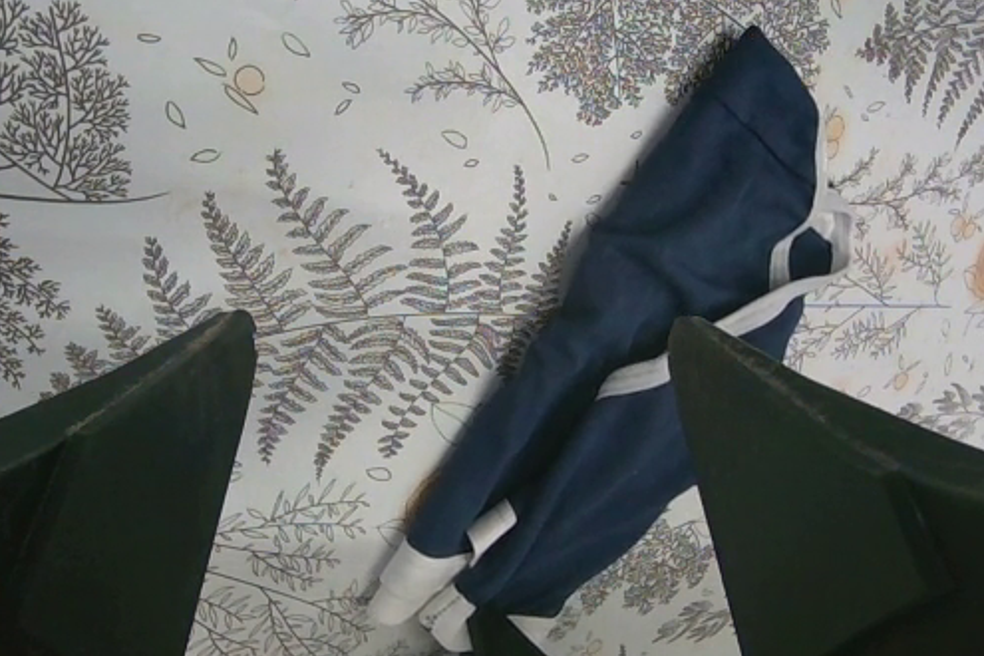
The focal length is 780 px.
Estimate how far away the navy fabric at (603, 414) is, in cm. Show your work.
Actual size ≈ 20.2 cm
Edge pixels: (484, 603), (808, 95)
Size in the image = √((808 - 484)² + (603 - 95)²) = 603 px
Distance = focal length · actual size / size in the image = 780 · 20.2 / 603 = 26.1 cm
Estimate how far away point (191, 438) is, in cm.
11.8
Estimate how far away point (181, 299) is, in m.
0.200
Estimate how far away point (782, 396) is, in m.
0.101
